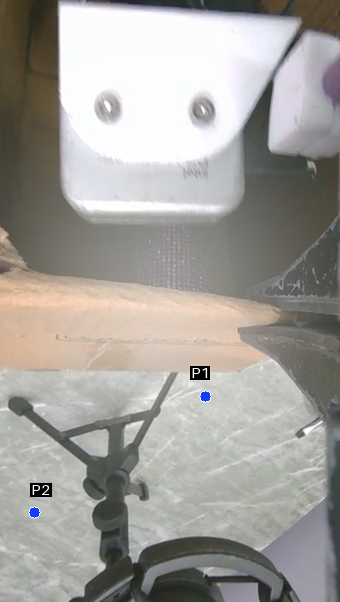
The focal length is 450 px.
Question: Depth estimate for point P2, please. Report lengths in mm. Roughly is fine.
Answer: 468 millimeters

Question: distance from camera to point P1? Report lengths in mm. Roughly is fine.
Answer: 447 millimeters

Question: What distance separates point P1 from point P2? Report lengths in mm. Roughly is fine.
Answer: 212 millimeters

